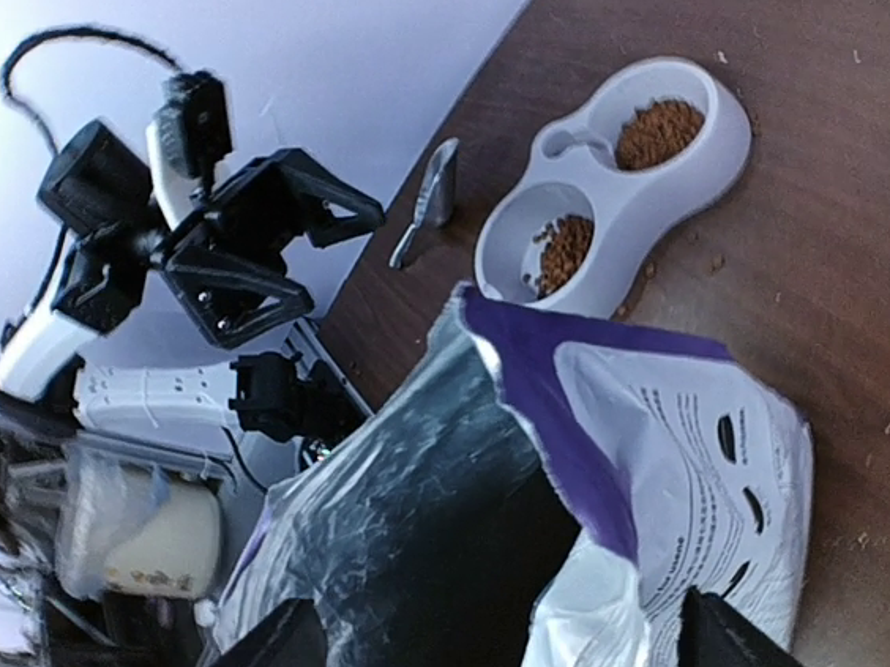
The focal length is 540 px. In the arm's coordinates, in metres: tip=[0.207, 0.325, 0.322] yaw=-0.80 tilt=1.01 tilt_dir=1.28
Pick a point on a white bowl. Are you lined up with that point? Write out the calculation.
White bowl: pixel (573, 177)
Going straight down, the gripper lands at: (772, 561)
Gap right in the picture ≈ -0.098 m
Gap up in the picture ≈ 0.334 m
Picture right, in the arm's axes = (cos(yaw), sin(yaw)) = (cos(-0.80), sin(-0.80)) = (0.697, -0.717)
Picture up, in the arm's axes = (-sin(yaw), cos(yaw)) = (0.717, 0.697)
Move = gap right × picture right + gap up × picture up = -0.098 × (0.697, -0.717) + 0.334 × (0.717, 0.697) = (0.171, 0.303) m
Goal = tip + move = (0.207, 0.325) + (0.171, 0.303) = (0.378, 0.628) m
Length of the move = √(0.171² + 0.303²) = 0.348 m
Lined up (within 0.02 m)? 0.348 ≥ 0.02, so no
